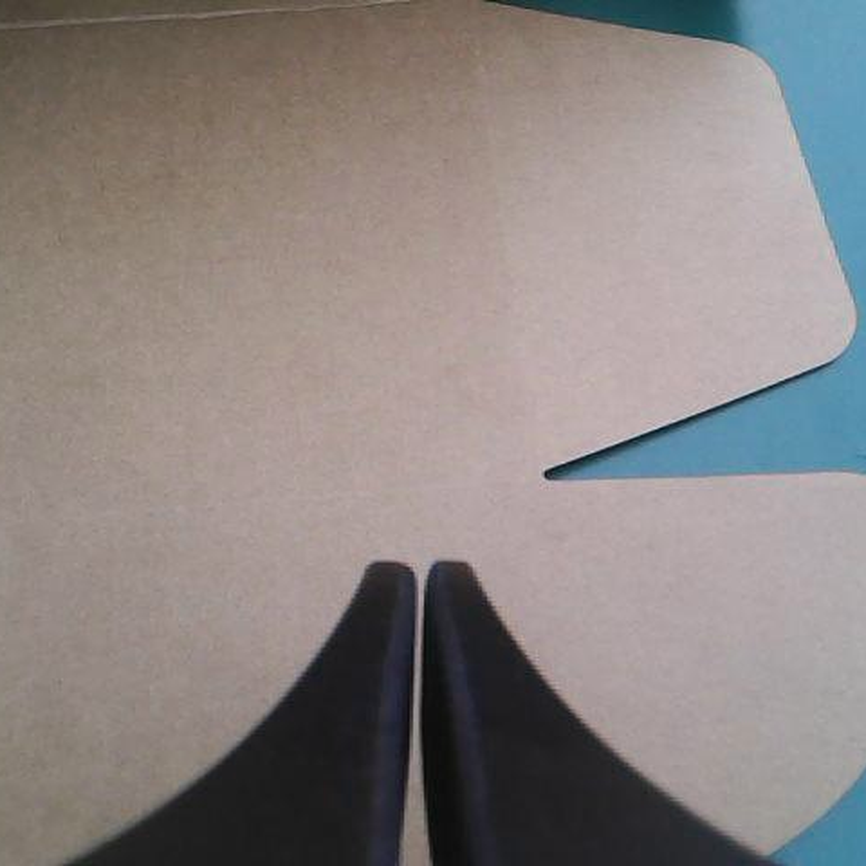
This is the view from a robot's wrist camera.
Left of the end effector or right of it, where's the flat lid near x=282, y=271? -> left
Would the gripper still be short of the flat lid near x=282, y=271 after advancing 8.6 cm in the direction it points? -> yes
